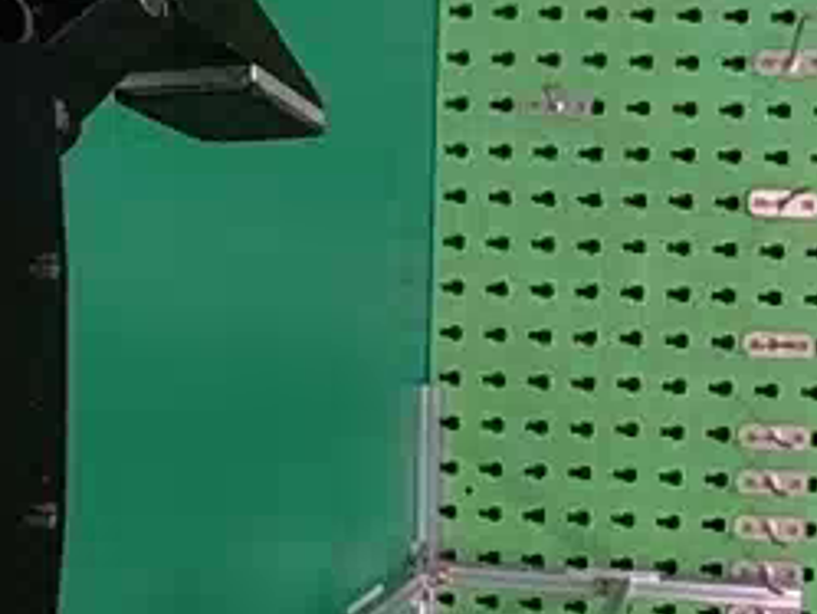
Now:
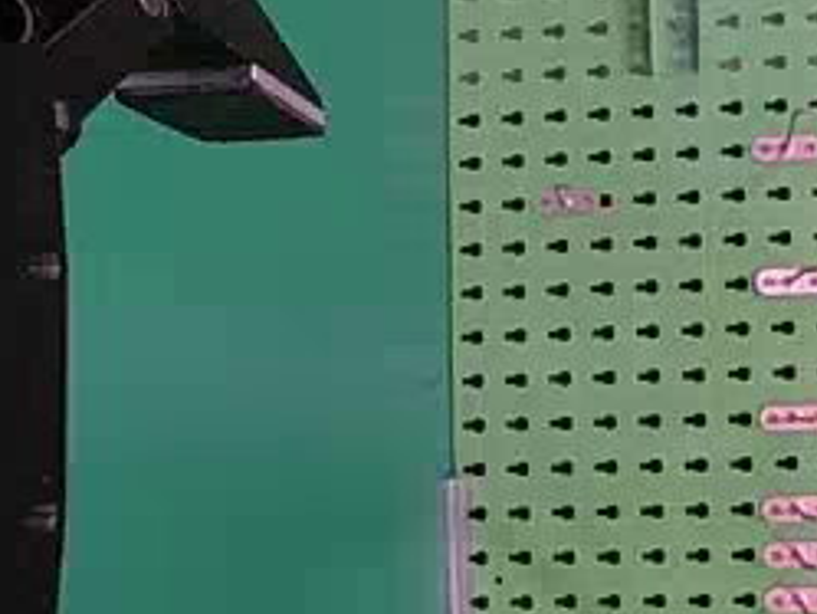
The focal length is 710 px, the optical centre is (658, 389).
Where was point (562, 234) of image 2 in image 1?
[551, 140]
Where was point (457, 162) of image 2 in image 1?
[446, 56]
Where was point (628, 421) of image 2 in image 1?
[608, 338]
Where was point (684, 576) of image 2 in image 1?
[654, 497]
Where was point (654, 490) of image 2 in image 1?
[631, 409]
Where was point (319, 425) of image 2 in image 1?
[280, 307]
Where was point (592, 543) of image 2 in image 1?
[564, 459]
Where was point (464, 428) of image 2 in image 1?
[441, 335]
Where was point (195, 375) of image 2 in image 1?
[139, 233]
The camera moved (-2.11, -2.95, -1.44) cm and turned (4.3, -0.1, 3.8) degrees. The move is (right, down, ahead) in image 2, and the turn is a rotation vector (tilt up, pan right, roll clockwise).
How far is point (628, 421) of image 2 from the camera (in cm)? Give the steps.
Same point in image 1: (608, 338)
Lens distortion: small
Without the rotation = (608, 338) rotated by (-4.3, 0.1, -3.8) degrees = (608, 395)
Shift in y = 395 - 421 = -26 px
Pixels from centre = 395 - 389 = 6 px
Depth = (focal length * move down - pixels from centre * move ahead) / shift = (710 * (-2.95) - 6 * (-1.44)) / (-26) = (-2094.5 - (-8.64)) / (-26) = -2085.86 / (-26) = 80.2 cm
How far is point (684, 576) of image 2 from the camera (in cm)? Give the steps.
Same point in image 1: (654, 497)
Lens distortion: small
Without the rotation = (654, 497) rotated by (-4.3, 0.1, -3.8) degrees = (664, 552)
Shift in y = 552 - 576 = -24 px
Pixels from centre = 552 - 389 = 163 px
Depth = (focal length * move down - pixels from centre * move ahead) / shift = (710 * (-2.95) - 163 * (-1.44)) / (-24) = (-2094.5 - (-234.72)) / (-24) = -1859.78 / (-24) = 77.5 cm
